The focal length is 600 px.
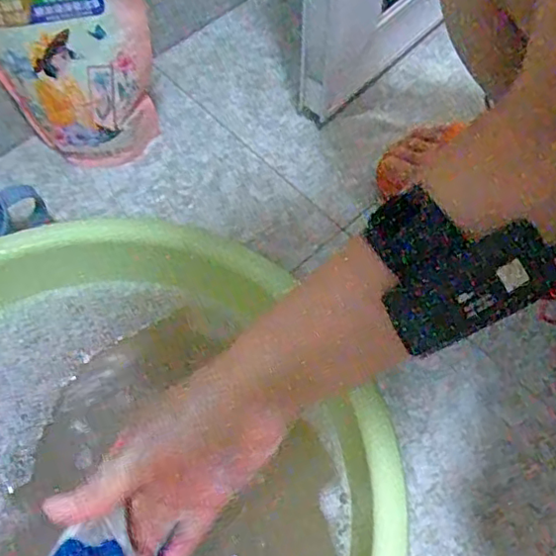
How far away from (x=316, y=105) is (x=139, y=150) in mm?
177

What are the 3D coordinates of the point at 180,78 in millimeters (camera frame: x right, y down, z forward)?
(-100, -206, 630)

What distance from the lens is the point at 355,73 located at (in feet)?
1.953

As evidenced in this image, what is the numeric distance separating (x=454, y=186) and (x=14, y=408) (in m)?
0.405

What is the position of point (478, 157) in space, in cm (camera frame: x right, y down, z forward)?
(18.1, -10.8, 54.7)

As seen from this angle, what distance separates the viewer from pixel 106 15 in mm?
474

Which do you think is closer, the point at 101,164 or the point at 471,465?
the point at 471,465

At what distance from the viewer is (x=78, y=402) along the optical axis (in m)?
0.403

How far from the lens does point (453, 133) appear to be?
0.560 m

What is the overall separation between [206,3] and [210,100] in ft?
0.364

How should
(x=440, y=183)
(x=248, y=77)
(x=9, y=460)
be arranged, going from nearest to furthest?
(x=9, y=460)
(x=440, y=183)
(x=248, y=77)

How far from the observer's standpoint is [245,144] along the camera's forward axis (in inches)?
23.71

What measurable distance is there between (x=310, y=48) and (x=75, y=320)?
0.305 metres

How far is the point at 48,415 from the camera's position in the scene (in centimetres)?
40.0

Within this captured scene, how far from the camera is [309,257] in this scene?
54.7 centimetres

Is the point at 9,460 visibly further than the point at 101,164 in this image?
No

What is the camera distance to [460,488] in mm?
455

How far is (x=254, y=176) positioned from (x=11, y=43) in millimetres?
231

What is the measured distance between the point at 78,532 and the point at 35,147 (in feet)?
1.377

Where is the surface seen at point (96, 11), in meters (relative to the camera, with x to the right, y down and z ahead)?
(-0.140, -0.205, 0.471)

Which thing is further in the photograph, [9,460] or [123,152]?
[123,152]

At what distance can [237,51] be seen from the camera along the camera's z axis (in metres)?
0.649

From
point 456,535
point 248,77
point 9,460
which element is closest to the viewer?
point 9,460
